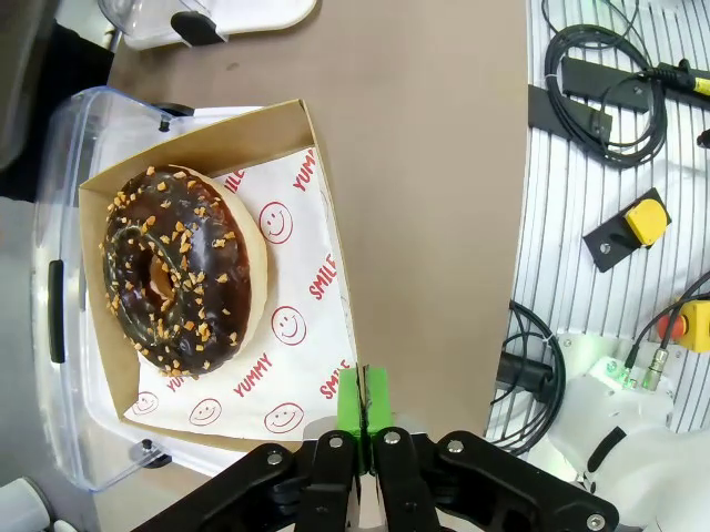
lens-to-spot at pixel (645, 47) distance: 45.6 centimeters
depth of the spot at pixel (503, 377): 50.6 centimeters
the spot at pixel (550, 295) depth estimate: 52.6 centimeters
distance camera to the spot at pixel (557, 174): 51.8 centimeters
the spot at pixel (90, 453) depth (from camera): 39.9 centimeters
